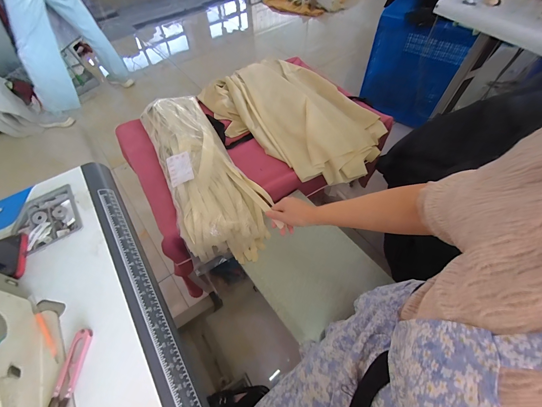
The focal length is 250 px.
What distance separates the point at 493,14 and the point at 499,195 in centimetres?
94.7

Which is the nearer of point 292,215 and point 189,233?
point 292,215

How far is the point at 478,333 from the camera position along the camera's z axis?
0.173 m

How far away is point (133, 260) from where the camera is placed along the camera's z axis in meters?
0.379

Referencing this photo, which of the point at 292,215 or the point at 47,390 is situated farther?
the point at 292,215

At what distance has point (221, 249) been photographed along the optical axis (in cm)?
65.3

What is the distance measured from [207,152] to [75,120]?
158.3cm

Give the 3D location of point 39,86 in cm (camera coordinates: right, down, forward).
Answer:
(-142.1, -71.8, 152.8)

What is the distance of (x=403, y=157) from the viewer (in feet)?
2.454

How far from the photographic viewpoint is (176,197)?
0.624 metres

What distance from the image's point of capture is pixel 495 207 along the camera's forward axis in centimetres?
19.1

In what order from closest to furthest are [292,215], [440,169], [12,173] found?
[292,215]
[440,169]
[12,173]

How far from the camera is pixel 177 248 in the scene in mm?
642

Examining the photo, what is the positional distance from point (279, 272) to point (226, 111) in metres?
0.559

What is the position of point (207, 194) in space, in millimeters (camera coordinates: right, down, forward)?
(-158, -22, 617)

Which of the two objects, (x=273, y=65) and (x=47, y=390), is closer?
(x=47, y=390)

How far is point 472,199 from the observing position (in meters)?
0.224

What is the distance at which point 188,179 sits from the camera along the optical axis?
653 millimetres

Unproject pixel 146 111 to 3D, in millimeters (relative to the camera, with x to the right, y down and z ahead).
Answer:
(-409, -301, 819)

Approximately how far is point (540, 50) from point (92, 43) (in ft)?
7.398

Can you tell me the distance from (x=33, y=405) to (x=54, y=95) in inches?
76.71

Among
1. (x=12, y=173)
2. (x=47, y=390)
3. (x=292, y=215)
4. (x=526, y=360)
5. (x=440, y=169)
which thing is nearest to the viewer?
(x=526, y=360)

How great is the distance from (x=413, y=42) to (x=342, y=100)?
775 mm
